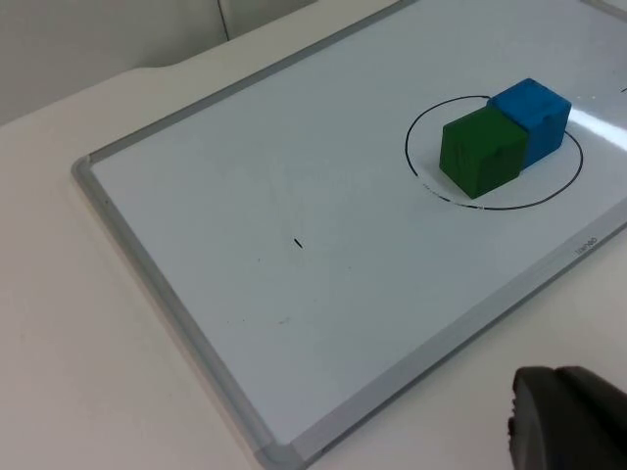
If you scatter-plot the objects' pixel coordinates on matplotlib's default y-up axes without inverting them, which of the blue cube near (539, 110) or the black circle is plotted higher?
the black circle
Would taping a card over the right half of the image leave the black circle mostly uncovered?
no
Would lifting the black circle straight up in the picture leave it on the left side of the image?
no
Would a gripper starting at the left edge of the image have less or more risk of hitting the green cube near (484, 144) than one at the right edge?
less
